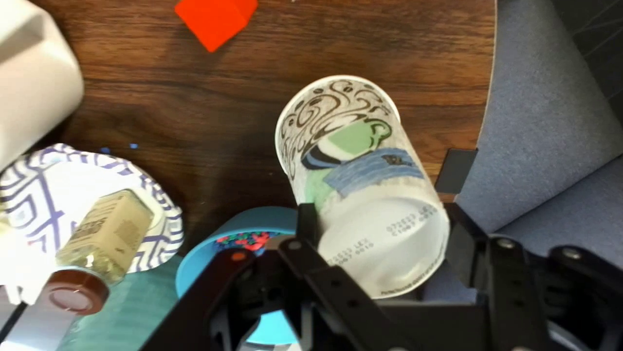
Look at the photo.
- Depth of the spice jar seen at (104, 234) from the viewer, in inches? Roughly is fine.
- 12 in
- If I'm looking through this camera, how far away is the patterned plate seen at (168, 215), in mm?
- 320 mm
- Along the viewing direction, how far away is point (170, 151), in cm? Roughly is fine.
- 32 cm
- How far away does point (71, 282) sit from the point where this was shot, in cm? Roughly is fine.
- 26 cm
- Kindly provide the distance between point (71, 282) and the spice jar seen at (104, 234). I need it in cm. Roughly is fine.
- 5 cm
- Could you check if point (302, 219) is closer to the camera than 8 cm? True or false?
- false
